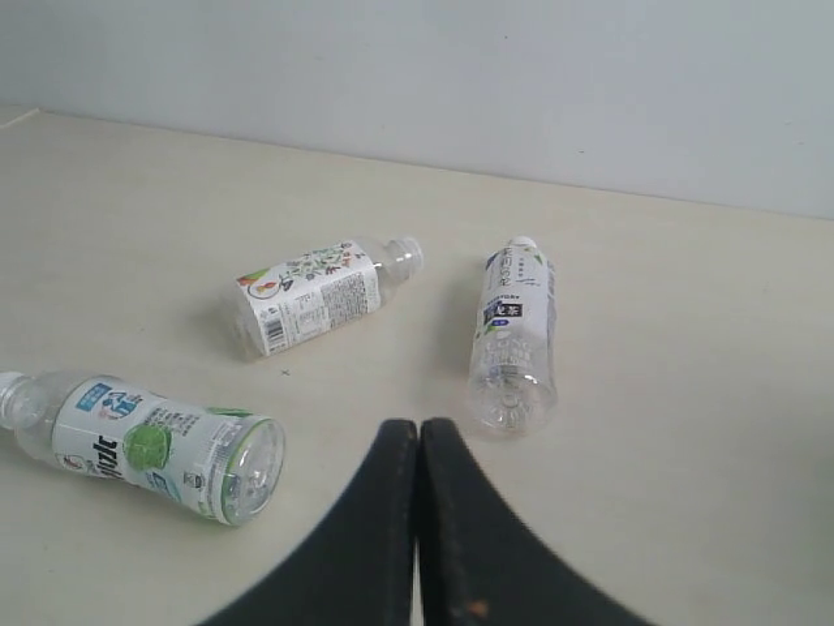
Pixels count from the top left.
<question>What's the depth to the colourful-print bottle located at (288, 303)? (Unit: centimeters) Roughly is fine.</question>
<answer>53 cm</answer>
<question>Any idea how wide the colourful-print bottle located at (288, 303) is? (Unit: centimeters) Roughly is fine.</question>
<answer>7 cm</answer>
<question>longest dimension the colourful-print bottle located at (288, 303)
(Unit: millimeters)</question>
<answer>184 mm</answer>
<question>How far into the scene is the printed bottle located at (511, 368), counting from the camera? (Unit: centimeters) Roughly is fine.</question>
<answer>45 cm</answer>
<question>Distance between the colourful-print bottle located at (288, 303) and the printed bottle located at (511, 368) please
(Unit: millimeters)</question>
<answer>197 mm</answer>
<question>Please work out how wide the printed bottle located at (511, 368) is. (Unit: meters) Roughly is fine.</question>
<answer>0.06 m</answer>
